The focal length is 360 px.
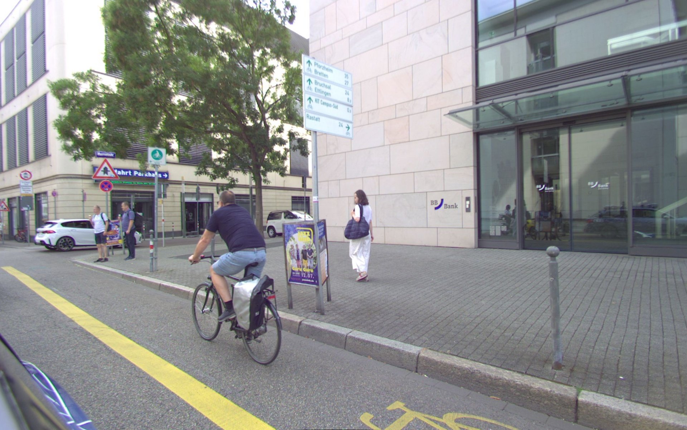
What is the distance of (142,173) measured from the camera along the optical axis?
2106 centimetres

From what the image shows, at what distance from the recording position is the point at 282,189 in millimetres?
37414

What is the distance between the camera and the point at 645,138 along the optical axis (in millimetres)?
21439

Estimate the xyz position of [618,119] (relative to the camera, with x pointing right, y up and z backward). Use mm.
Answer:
(6728, 2207, -8572)

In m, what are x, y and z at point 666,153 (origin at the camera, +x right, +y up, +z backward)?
(18.75, 3.37, -20.41)

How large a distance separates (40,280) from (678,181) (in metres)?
29.0

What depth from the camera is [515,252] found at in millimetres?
9472

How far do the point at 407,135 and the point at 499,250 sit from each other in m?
4.54

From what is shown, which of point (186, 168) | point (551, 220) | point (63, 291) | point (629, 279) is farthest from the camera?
point (186, 168)

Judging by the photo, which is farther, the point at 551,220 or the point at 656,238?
the point at 551,220

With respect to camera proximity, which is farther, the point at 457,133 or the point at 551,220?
the point at 551,220

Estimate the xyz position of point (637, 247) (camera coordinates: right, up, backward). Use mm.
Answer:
(6887, -747, -8227)

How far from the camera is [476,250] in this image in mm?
10127

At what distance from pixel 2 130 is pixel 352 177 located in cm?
3475

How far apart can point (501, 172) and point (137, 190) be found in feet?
88.2

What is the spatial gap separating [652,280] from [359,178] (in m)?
8.86

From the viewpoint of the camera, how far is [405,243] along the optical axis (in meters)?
11.9

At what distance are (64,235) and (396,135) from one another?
15.2 metres

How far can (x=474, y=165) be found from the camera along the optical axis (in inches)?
408

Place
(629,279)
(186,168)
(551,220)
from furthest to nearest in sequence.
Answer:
(186,168) → (551,220) → (629,279)

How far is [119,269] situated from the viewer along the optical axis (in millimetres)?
9939

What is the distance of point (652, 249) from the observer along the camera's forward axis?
8.03 metres

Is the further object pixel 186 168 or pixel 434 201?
pixel 186 168
